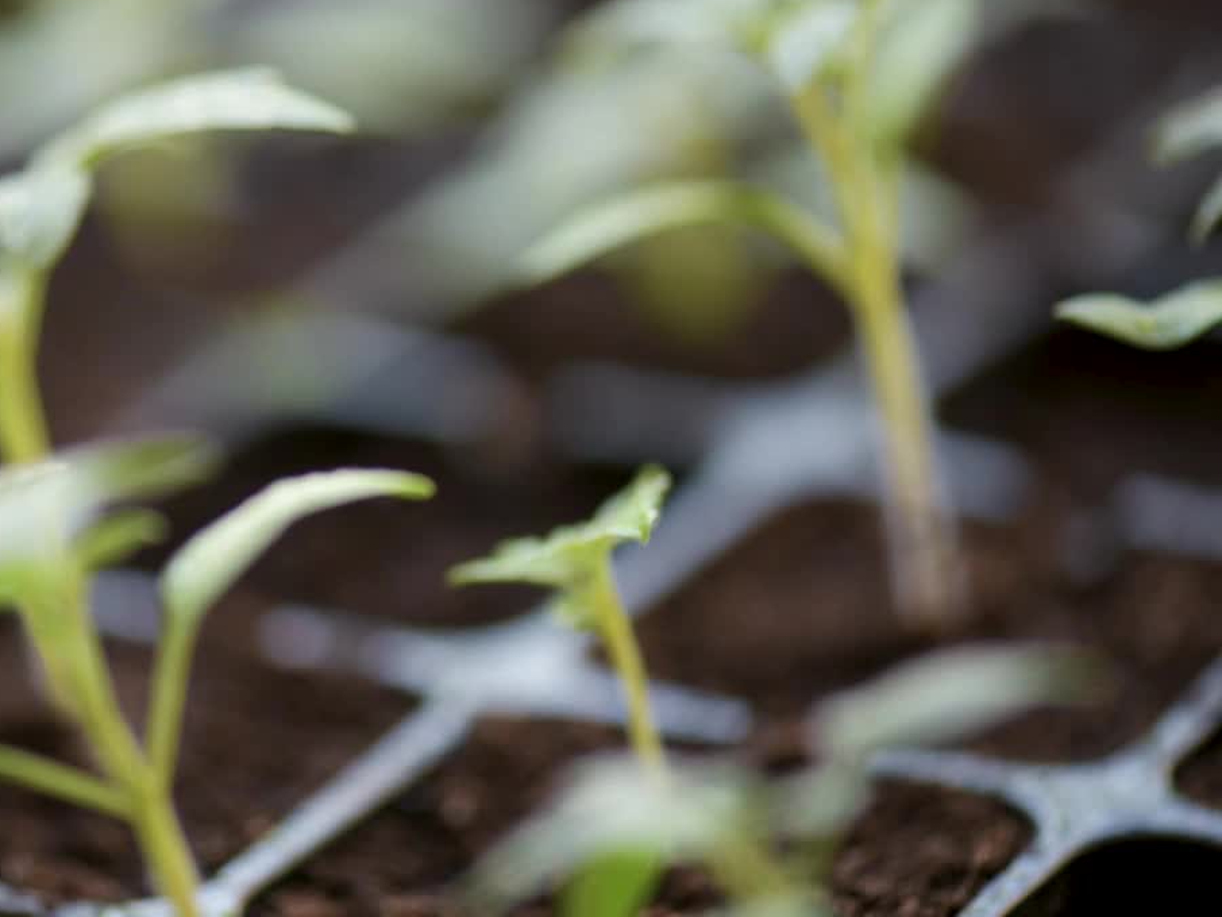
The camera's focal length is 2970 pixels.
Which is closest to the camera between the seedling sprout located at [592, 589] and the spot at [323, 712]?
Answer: the seedling sprout located at [592, 589]
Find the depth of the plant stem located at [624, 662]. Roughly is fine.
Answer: Roughly 17 cm from the viewpoint.
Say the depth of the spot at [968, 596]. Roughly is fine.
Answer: About 22 cm from the camera.
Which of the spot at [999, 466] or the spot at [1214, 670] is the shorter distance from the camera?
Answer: Pretty sure it's the spot at [1214, 670].
